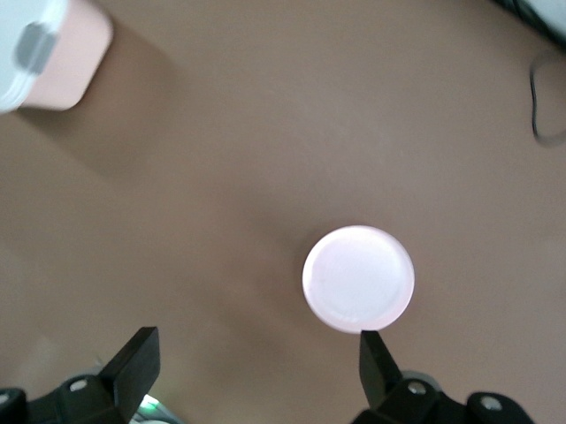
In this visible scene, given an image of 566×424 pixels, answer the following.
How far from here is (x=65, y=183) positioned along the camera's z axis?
0.660m

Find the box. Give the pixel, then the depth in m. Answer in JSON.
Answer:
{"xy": [35, 44], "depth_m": 0.467}

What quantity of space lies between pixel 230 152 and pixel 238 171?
37mm

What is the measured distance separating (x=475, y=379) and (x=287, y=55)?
64.1 cm

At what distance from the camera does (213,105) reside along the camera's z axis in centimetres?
60.0

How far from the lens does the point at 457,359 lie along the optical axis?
58.6 cm

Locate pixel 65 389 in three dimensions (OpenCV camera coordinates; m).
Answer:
(-0.068, 0.055, 0.105)

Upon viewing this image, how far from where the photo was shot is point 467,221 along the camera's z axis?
0.560 meters

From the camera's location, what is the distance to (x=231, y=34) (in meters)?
0.583

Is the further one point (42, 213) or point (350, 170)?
point (42, 213)

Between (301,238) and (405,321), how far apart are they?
0.232m

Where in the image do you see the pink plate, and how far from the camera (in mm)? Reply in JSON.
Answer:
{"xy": [358, 279], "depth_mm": 591}

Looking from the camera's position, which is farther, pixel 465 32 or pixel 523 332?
pixel 523 332

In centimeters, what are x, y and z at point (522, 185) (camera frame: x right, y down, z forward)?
(37.9, -4.4, 54.1)

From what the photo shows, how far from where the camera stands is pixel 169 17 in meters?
0.595

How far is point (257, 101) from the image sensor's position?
0.588 meters

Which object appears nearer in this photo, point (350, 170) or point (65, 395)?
point (65, 395)

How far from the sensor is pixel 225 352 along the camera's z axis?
64.8cm

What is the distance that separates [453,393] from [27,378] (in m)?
0.852
